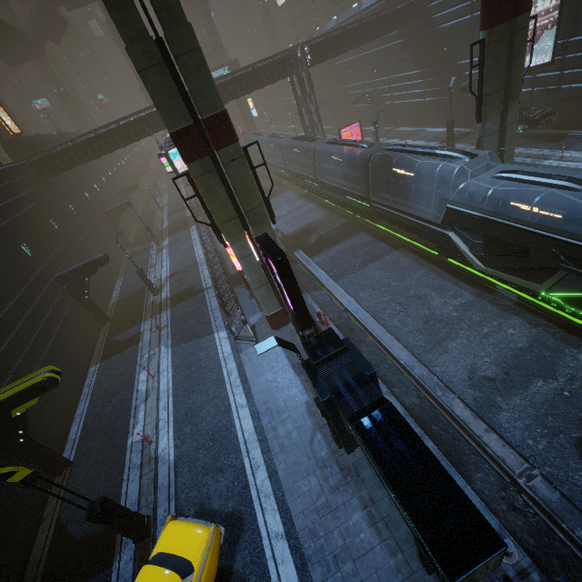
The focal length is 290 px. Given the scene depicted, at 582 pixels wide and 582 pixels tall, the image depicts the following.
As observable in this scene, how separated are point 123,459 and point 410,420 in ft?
39.9

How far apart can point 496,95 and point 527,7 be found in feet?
10.4

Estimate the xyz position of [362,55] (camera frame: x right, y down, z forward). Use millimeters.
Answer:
(9552, -31576, 38938)

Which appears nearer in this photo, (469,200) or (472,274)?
(469,200)

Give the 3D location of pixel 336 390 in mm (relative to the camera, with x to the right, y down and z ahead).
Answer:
(1230, 2721, 7953)

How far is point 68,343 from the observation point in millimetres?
18688

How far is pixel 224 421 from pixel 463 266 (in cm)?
1480

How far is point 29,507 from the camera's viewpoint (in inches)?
462

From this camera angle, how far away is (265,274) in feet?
48.2

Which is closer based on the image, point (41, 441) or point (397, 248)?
point (41, 441)

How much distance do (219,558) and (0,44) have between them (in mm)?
65063

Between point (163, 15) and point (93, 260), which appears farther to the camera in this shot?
point (93, 260)

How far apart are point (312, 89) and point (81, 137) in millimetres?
23229

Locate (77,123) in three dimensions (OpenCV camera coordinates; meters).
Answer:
(-45.80, -36.04, 62.50)

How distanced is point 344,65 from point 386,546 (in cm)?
5407

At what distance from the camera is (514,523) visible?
25.9ft

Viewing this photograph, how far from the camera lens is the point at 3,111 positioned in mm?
28953

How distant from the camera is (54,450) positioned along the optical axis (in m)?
14.0

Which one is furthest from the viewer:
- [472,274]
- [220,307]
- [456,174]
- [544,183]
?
[220,307]

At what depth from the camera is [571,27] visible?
20.0 meters

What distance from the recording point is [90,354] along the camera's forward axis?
66.4 ft

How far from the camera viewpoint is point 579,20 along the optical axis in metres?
19.5

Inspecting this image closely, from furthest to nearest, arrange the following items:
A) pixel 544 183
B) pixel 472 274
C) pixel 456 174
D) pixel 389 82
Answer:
pixel 389 82, pixel 472 274, pixel 456 174, pixel 544 183
